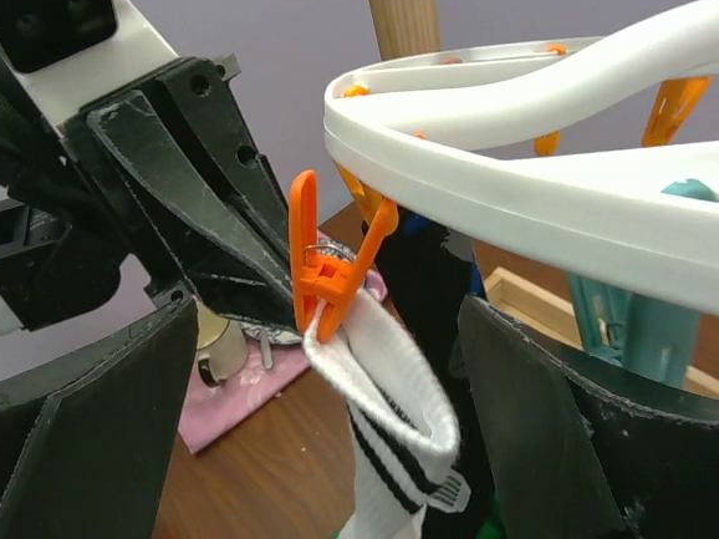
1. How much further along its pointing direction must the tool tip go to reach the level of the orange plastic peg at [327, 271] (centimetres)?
1.0
